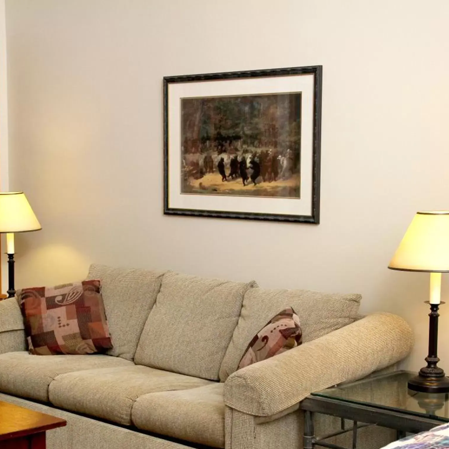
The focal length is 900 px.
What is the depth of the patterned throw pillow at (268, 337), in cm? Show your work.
Opposite edges: (237, 365), (302, 338)
Physical span ≈ 28.2 cm
Apparent span = sqrt((302 - 237)^2 + (365 - 338)^2) = 70 px
Depth = focal length * physical span / apparent span = 900 * 28.2 / 70 = 362.6 cm
